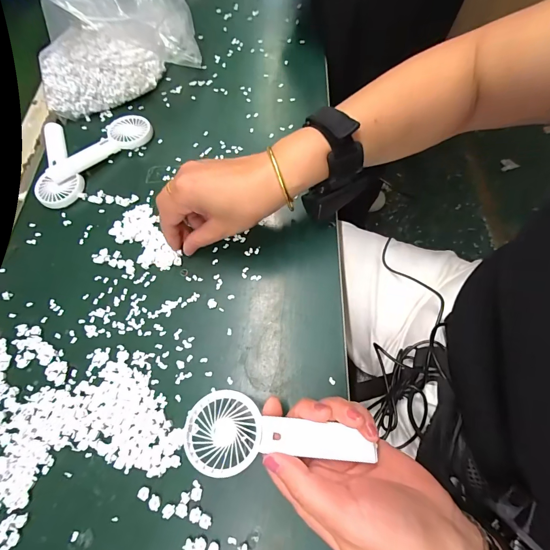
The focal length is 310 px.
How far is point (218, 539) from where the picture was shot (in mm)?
248

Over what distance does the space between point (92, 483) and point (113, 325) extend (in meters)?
0.140

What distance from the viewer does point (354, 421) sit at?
0.731 ft

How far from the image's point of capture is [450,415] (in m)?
0.305

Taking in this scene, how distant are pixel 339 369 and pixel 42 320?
31.4 centimetres

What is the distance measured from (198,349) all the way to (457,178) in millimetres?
1324

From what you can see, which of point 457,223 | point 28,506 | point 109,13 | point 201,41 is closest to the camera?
point 28,506

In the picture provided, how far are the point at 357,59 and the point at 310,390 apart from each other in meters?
0.546

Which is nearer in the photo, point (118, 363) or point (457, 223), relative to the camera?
point (118, 363)

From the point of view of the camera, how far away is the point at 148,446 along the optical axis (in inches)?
10.85

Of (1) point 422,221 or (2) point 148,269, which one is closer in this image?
(2) point 148,269

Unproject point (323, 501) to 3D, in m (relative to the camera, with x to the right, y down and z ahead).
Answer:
(0.030, 0.142, 0.196)

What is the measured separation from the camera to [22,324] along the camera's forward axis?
0.331m

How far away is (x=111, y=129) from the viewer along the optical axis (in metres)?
0.419

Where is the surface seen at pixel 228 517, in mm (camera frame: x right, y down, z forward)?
(-38, 198, 255)

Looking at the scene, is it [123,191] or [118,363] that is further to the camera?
[123,191]

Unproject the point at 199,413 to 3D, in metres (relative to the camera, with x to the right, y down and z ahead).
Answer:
(-0.060, 0.109, 0.247)

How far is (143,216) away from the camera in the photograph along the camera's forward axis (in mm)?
374

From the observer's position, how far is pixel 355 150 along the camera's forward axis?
0.909ft

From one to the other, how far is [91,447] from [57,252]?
0.726 feet

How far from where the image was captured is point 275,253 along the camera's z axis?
348mm

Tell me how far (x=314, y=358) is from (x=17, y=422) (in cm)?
28.6

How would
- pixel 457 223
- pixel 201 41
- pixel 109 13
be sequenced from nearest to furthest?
pixel 109 13 → pixel 201 41 → pixel 457 223
